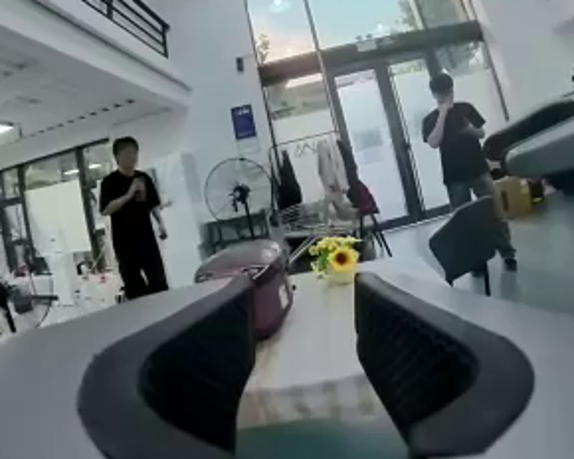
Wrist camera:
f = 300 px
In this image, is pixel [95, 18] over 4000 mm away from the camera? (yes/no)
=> No.
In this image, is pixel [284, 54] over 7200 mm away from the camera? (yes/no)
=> No.
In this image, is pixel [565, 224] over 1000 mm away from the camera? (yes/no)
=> Yes.
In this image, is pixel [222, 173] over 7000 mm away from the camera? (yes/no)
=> No.
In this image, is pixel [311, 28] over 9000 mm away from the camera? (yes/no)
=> No.
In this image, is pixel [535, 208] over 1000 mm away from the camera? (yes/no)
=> Yes.
